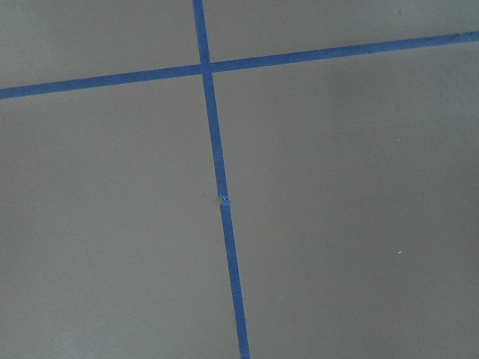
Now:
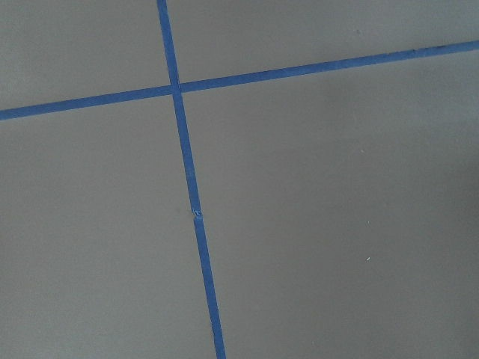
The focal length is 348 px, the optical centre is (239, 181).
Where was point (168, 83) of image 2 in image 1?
[198, 62]
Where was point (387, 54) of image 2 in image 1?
[429, 37]
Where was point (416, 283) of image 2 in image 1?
[448, 279]
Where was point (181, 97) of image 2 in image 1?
[211, 77]
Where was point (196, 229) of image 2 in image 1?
[222, 216]
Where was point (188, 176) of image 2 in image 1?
[216, 160]
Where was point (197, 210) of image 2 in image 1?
[224, 196]
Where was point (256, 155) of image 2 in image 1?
[287, 141]
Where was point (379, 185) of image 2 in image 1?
[415, 176]
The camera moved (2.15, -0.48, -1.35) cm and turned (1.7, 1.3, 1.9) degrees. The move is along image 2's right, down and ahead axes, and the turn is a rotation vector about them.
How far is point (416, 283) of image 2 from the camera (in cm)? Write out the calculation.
Match in image 1: (448, 279)
Lens distortion: small
Without the rotation = (448, 279) rotated by (-1.7, -1.3, -1.9) degrees = (442, 282)
Disparity in x = 442 - 416 = 26 px
Pixels from centre = 442 - 239 = 203 px
Depth = (focal length * move right - pixels from centre * move ahead) / disparity = (348 * 2.15 - 203 * (-1.35)) / 26 = (748.2 - (-274.05)) / 26 = 1022.25 / 26 = 39.3 cm
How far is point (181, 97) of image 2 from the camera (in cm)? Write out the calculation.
Match in image 1: (211, 77)
Lens distortion: small
Without the rotation = (211, 77) rotated by (-1.7, -1.3, -1.9) degrees = (200, 89)
Disparity in x = 200 - 181 = 19 px
Pixels from centre = 200 - 239 = -39 px
Depth = (focal length * move right - pixels from centre * move ahead) / disparity = (348 * 2.15 - (-39) * (-1.35)) / 19 = (748.2 - 52.65) / 19 = 695.55 / 19 = 36.6 cm
